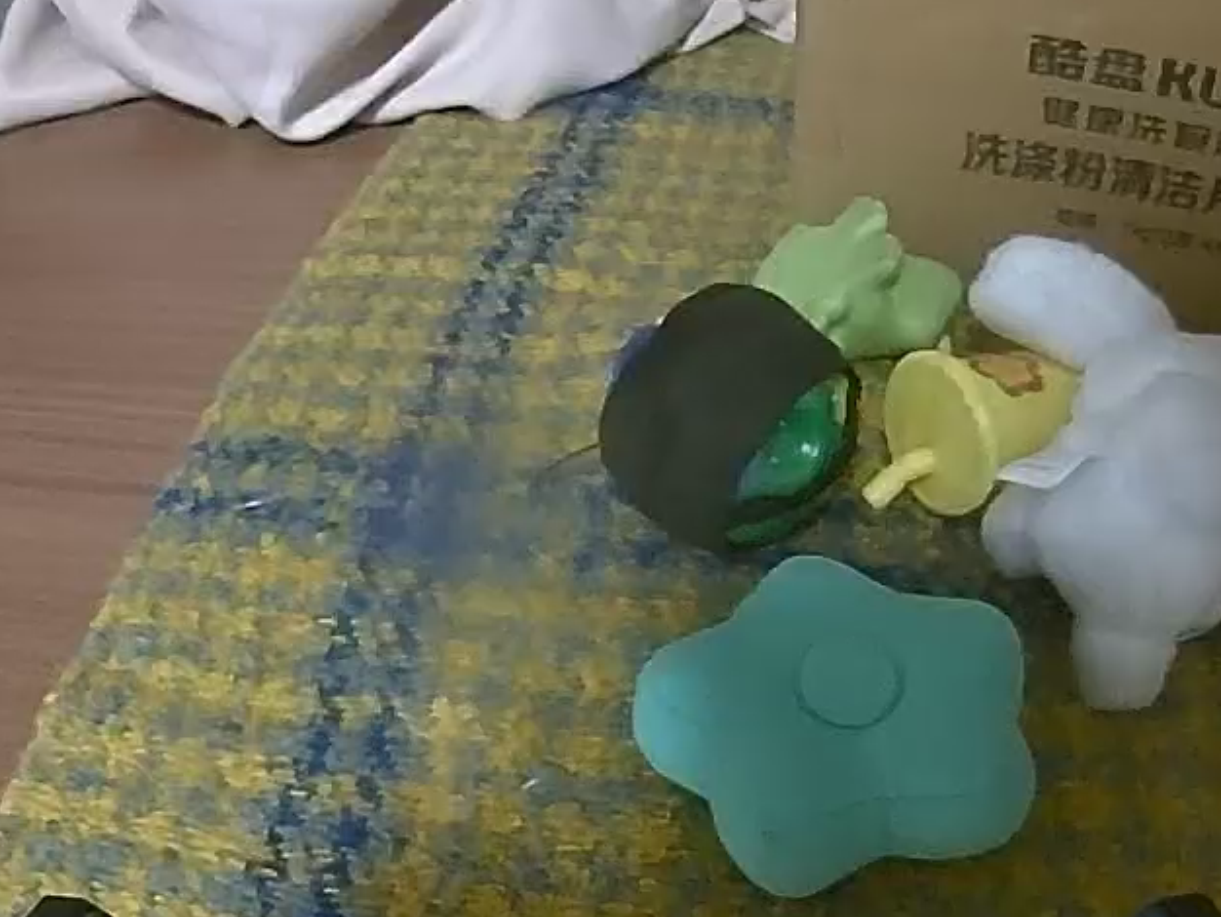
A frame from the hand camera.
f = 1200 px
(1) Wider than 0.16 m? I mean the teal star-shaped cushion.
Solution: no
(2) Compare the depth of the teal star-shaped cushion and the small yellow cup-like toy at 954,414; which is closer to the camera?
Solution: the teal star-shaped cushion
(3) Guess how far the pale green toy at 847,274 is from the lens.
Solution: 0.325 m
